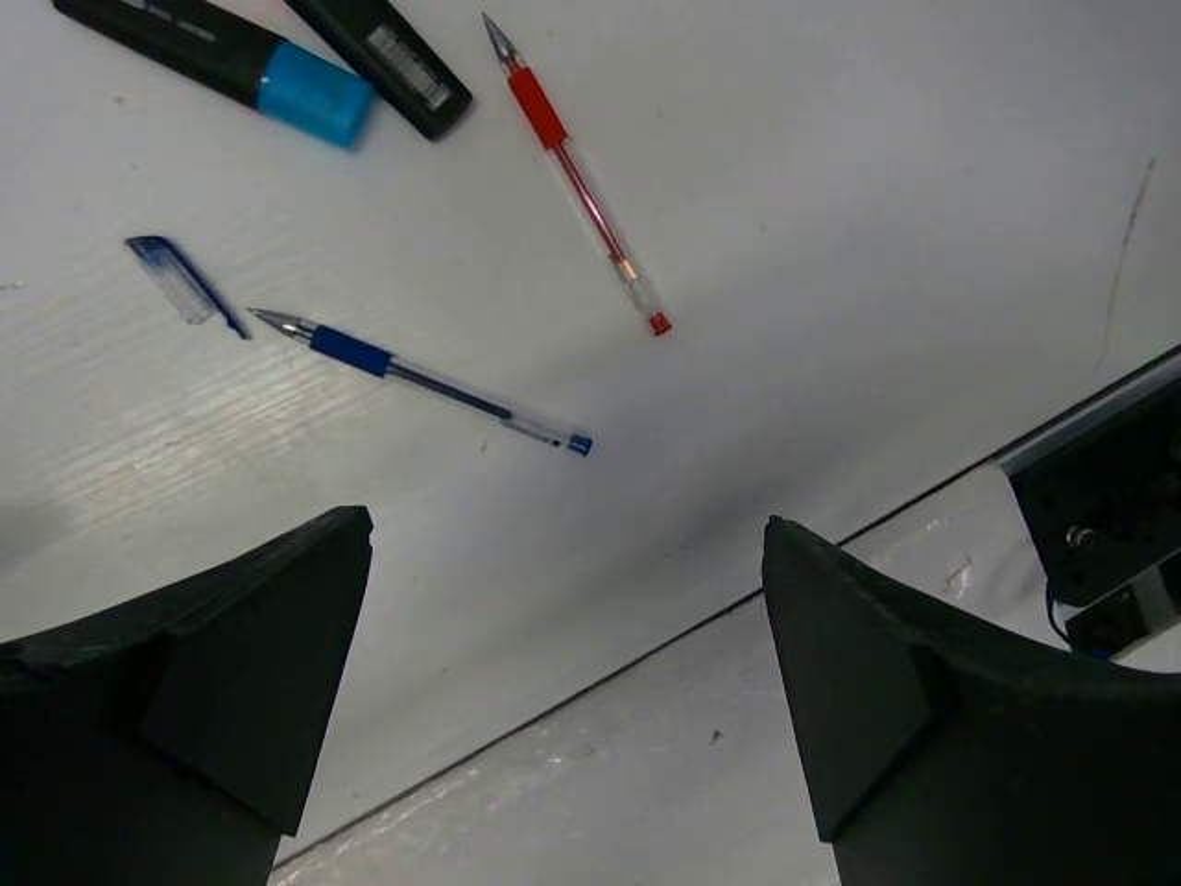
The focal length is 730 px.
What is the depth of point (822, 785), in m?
0.110
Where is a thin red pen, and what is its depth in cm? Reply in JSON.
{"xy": [523, 82], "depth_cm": 27.1}
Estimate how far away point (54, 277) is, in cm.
25.5
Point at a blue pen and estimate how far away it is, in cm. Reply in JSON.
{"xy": [325, 340], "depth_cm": 26.7}
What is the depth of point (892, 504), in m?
0.319
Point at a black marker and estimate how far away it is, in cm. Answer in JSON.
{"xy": [203, 41], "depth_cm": 24.4}
